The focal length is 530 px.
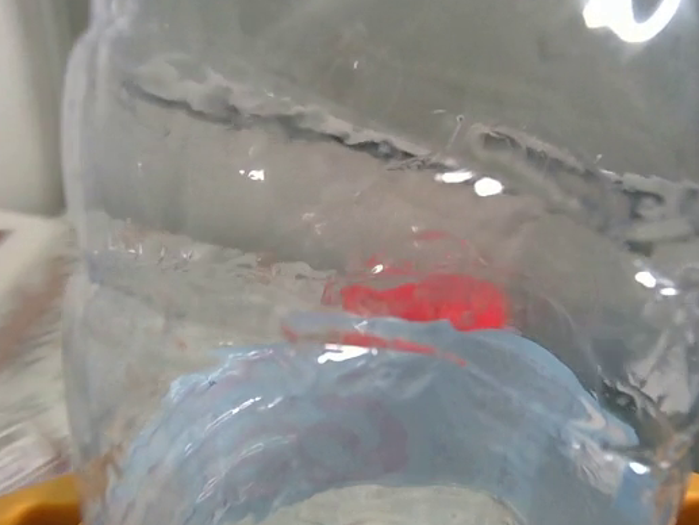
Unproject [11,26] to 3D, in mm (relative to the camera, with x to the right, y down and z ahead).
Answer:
(-451, -315, 717)

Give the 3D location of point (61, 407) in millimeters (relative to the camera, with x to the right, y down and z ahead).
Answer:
(-294, 149, 542)

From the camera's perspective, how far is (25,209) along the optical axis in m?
0.820

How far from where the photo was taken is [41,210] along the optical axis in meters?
0.860

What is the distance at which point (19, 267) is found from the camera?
578mm

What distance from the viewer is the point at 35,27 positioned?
0.729 meters

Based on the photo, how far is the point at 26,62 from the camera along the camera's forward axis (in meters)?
0.758

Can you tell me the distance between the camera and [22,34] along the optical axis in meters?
0.738

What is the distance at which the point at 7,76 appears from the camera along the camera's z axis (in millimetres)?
730

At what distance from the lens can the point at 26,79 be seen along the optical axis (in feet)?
2.509

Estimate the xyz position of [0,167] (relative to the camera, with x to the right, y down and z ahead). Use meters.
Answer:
(-0.493, -0.134, 0.756)

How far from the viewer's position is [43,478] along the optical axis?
451mm
